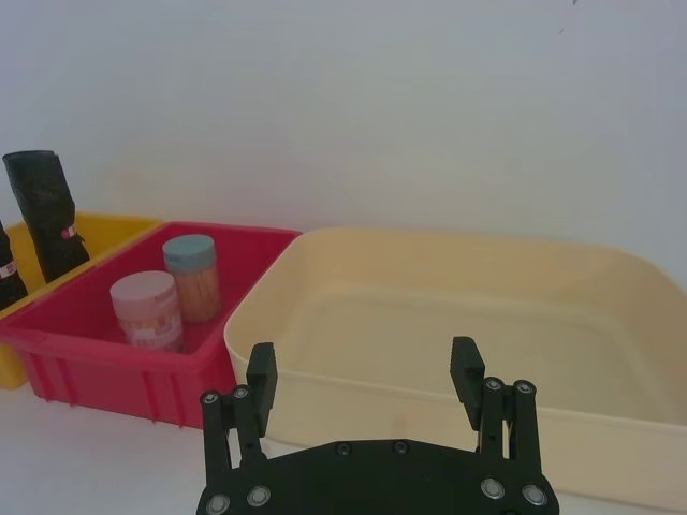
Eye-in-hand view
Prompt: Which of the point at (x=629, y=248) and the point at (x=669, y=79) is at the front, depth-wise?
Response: point at (x=669, y=79)

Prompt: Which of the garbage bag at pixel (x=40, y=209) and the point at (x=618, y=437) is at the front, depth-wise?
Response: point at (x=618, y=437)

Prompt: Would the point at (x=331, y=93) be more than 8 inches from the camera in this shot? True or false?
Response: true

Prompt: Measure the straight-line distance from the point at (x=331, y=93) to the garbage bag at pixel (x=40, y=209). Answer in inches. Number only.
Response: 12.9

